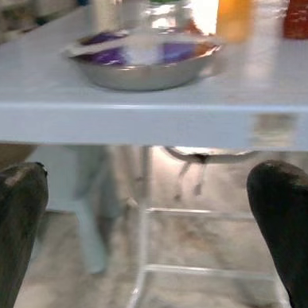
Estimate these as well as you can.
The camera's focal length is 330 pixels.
How far off is pixel [300, 97] from whoever took this picture? Tell me briefly.
By my estimate, pixel [300, 97] is 28.6 cm from the camera.

Range to pixel [163, 87]? Tell me briefly.
Looking through the camera, pixel [163, 87] is about 30.3 cm away.

is pixel [79, 291] more distant from the lens than pixel [194, 70]
Yep

How far off is pixel [113, 273] from whoever took this picture? Tell me briefly.
The distance between the lens and pixel [113, 273] is 97.4 cm.

Pixel [113, 273] is how far from pixel [79, 291]? Tell me briefly.
As the crow flies, pixel [79, 291] to pixel [113, 273] is 11.2 cm.

Compute the depth of pixel [279, 245] in camera coordinates. Tell me briefly.
The distance from the camera to pixel [279, 245] is 8.6 cm.

How distant is pixel [163, 87] from pixel [194, 70]? Tell me briefly.
distance from pixel [194, 70] to pixel [163, 87] is roughly 3.4 cm

